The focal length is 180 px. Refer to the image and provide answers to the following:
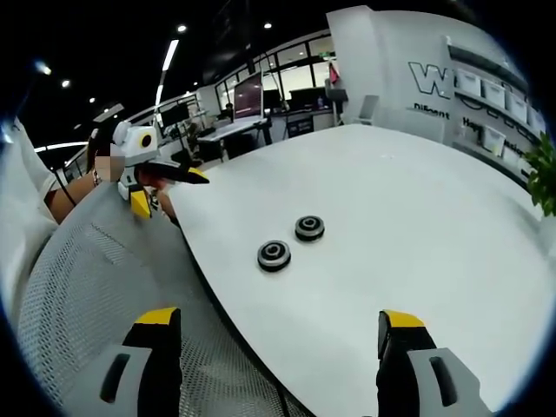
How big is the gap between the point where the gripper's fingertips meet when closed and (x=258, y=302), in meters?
0.082

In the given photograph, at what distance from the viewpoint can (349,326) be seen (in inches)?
6.12

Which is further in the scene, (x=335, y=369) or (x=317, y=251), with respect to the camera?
(x=317, y=251)

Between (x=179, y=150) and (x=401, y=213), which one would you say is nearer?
(x=401, y=213)

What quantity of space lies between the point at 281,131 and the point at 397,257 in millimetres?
2112

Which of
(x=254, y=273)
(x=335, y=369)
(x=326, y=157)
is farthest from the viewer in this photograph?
(x=326, y=157)

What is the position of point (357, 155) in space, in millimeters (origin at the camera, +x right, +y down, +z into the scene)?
(245, -206, 519)

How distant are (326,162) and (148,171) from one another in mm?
448

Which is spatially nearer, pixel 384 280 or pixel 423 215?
pixel 384 280

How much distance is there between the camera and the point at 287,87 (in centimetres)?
297.4

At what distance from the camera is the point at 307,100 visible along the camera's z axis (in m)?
2.324

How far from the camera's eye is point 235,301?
0.199m

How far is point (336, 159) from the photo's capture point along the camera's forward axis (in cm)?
51.0

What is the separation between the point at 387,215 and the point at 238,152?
2481mm

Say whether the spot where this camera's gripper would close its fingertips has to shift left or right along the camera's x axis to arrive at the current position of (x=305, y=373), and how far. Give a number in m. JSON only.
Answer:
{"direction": "right", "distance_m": 0.019}

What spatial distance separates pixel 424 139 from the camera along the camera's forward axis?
2.302 feet

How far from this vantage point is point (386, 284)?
0.600 ft

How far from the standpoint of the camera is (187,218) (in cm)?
36.5

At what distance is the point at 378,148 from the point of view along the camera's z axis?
0.565 m

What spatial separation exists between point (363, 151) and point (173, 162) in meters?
0.565

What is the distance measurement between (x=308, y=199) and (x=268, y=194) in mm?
89

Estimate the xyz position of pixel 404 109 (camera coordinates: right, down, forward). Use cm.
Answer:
(133.4, -119.5, 136.2)

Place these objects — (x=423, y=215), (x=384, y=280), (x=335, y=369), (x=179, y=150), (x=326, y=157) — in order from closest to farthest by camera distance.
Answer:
(x=335, y=369)
(x=384, y=280)
(x=423, y=215)
(x=326, y=157)
(x=179, y=150)

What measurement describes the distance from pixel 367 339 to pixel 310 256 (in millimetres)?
130

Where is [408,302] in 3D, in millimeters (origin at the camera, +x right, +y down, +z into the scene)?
(145, 92, 155)

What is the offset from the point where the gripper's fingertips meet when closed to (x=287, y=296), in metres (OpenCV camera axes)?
(0.005, 0.024, 0.071)

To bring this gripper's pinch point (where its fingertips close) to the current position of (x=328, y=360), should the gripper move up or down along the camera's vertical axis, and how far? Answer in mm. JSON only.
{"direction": "down", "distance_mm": 69}
